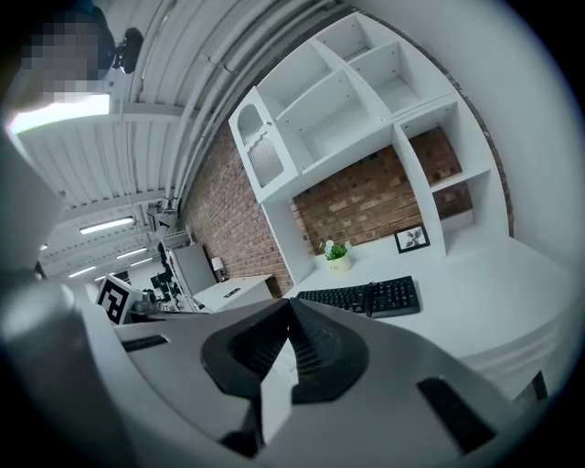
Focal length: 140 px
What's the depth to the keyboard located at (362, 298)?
roughly 14.3 inches

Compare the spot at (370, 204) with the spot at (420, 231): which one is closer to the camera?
the spot at (420, 231)

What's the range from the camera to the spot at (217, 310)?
roughly 33.8 inches

